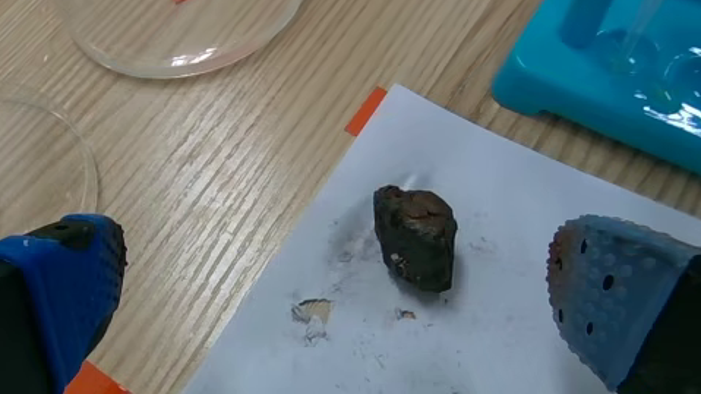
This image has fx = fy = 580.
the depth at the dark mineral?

134 millimeters.

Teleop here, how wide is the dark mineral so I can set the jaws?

19 millimeters.

